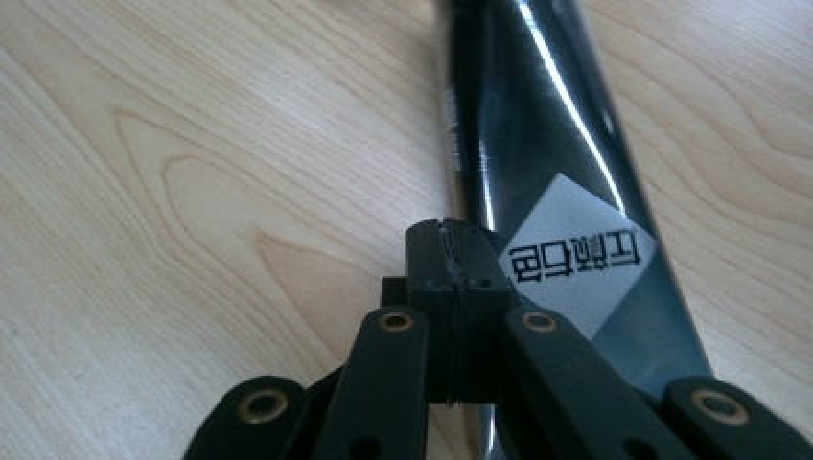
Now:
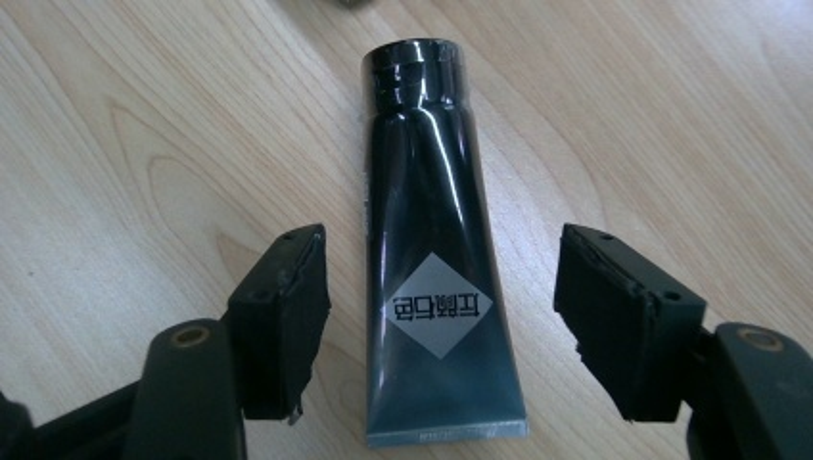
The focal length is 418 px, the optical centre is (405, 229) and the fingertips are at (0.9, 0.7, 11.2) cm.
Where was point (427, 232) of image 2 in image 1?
[547, 145]
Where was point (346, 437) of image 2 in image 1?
out of view
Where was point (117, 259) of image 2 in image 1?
[128, 291]
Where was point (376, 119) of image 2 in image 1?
[457, 17]
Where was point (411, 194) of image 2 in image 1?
[518, 95]
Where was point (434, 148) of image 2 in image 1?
[526, 28]
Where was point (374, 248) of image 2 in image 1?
[471, 184]
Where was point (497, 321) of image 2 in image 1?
[664, 270]
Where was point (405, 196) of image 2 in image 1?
[511, 99]
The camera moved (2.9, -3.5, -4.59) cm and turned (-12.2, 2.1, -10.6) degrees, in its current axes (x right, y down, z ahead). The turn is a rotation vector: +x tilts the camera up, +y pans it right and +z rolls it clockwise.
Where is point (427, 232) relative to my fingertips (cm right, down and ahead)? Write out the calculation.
Match in image 1: (547, 145)
Lens distortion: small
With the camera's turn undone = (547, 145) rotated by (12.2, -2.1, 10.6) degrees = (560, 78)
Shift in y = 78 - 232 = -154 px
Pixels from centre = 78 - 229 = -151 px
Depth = (focal length × move down - pixels from centre × move ahead) / shift = (418 × (-3.5) - (-151) × (-4.59)) / (-154) = (-1463 - 693.09) / (-154) = -2156.09 / (-154) = 14.0 cm
Right of the camera = (x - centre x) × depth / focal length = (427 - 405) × 14.0 / 418 = 0.7 cm
Down from the camera = (y - centre y) × depth / focal length = (232 - 229) × 14.0 / 418 = 0.1 cm
Offset = (right, down, depth) - fingertips = (0.7, 0.1, 14.0) - (0.9, 0.7, 11.2) = (-0.2, -0.6, 2.8) cm
Would the fingertips close on that exact spot? no
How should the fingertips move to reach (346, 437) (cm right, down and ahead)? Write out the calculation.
Match in image 1: out of view, so can't triangulate
Estimated depth ≈ 16.2 cm
Right of the camera = (x - centre x) × depth / focal length = (346 - 405) × 16.2 / 418 = -2.3 cm
Down from the camera = (y - centre y) × depth / focal length = (437 - 229) × 16.2 / 418 = 8.1 cm
Offset = (right, down, depth) - fingertips = (-2.3, 8.1, 16.2) - (0.9, 0.7, 11.2) = (-3.2, 7.4, 5.0) cm
Would the fingertips close on that exact spot? no
